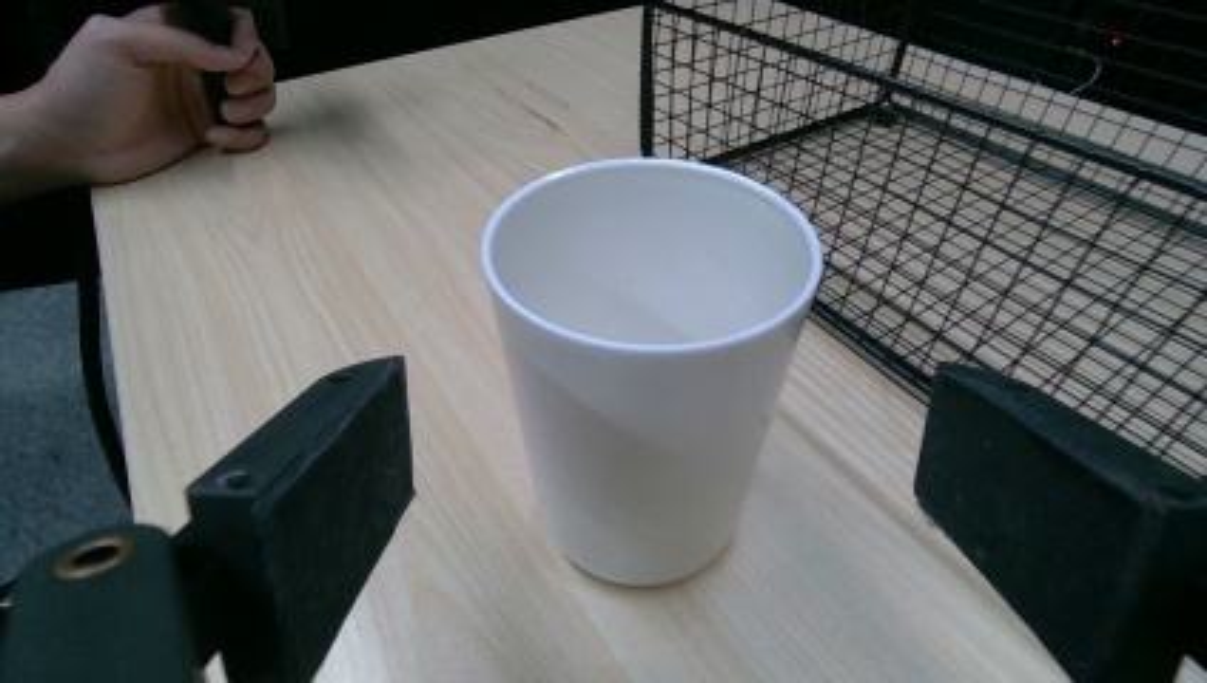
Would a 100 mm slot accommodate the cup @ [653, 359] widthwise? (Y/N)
Y.
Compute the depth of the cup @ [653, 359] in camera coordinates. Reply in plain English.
In this image, the depth of the cup @ [653, 359] is roughly 4.4 in.
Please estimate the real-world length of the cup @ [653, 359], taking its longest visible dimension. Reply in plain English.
The object referred to as the cup @ [653, 359] is roughly 4.5 in long.
